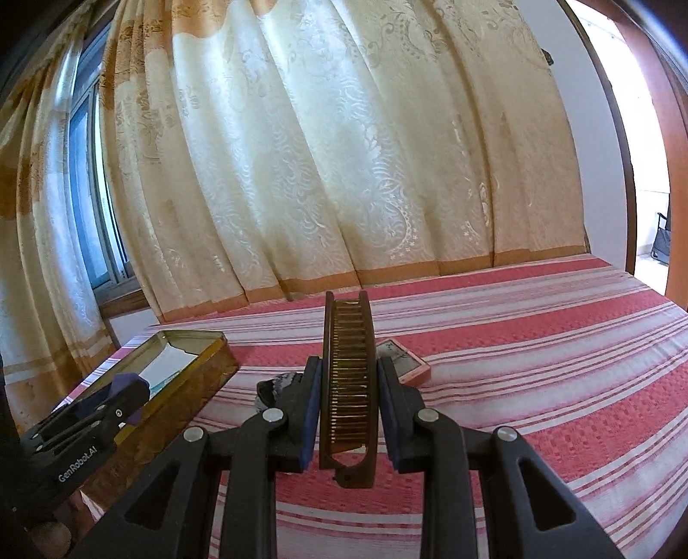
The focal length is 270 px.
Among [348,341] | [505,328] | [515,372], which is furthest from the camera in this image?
[505,328]

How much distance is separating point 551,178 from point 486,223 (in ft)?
0.56

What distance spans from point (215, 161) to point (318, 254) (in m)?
0.28

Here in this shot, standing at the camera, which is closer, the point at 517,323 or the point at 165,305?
the point at 517,323

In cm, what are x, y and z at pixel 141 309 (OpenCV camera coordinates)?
(-66.6, 8.7, 68.0)

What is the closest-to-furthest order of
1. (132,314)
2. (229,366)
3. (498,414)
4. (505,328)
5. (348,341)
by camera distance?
(348,341)
(498,414)
(505,328)
(229,366)
(132,314)

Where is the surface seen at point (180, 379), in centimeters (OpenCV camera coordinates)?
(-18.0, 10.7, 23.4)

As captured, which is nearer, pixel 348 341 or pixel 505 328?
pixel 348 341

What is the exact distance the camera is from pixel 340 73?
0.35 meters

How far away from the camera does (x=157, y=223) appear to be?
1.617ft

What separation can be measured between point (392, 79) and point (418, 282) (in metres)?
0.38

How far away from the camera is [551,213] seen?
0.39 metres

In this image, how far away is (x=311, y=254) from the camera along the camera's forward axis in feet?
1.61

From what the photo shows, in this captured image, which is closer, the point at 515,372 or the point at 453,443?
the point at 453,443

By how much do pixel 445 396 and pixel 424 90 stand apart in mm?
454

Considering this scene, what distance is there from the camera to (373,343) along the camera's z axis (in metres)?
0.12

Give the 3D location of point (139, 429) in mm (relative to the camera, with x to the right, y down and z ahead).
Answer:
(-202, 142, 168)

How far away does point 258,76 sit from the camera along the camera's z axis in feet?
1.19

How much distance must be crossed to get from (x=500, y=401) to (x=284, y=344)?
29.0 centimetres

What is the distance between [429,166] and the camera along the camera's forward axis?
41.4 cm

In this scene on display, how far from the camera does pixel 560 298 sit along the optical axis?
0.936 feet

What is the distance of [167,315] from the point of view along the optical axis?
0.61 m

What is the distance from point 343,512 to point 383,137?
47.2 centimetres
